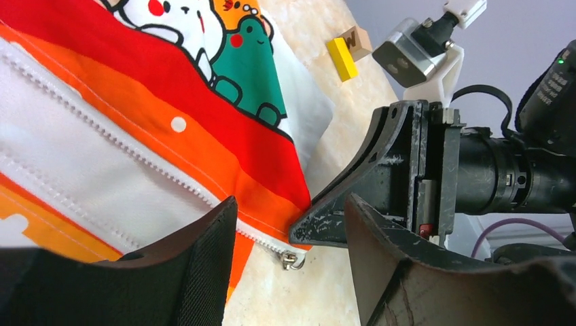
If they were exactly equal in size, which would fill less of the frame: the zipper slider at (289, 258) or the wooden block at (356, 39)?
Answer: the wooden block
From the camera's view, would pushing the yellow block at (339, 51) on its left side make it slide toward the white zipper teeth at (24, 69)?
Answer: no
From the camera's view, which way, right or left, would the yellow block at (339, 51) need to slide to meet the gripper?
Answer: left
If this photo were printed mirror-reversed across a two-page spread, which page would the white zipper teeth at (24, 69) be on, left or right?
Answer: right
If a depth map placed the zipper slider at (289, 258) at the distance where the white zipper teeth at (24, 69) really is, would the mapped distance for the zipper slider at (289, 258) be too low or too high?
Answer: too low
